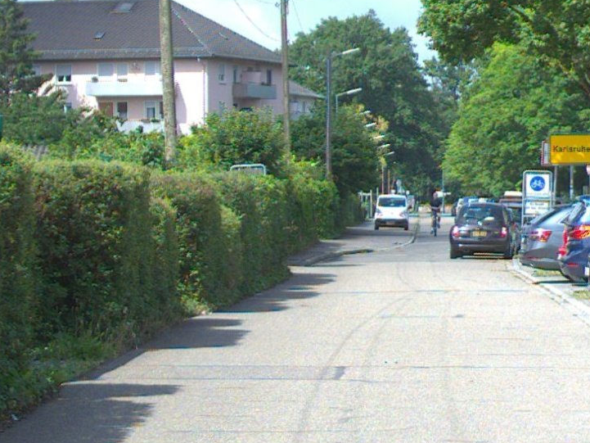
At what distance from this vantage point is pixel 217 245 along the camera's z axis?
3516 cm

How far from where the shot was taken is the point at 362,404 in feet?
65.3

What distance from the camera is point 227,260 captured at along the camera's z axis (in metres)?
35.4

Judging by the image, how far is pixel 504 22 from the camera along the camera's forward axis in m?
54.3

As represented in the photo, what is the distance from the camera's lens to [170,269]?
2835 cm

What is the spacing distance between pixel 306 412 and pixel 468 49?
125ft

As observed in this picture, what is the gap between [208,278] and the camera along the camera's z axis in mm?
35189

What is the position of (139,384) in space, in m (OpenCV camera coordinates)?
(-1.19, 1.25, 21.67)

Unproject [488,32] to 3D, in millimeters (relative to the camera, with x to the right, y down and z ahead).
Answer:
(3783, -3686, 54999)

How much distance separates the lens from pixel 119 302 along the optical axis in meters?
26.2

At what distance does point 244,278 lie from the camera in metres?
37.1

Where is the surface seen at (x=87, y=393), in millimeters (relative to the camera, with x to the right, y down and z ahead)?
(-1516, 1247, 20611)

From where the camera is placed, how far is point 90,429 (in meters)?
17.8
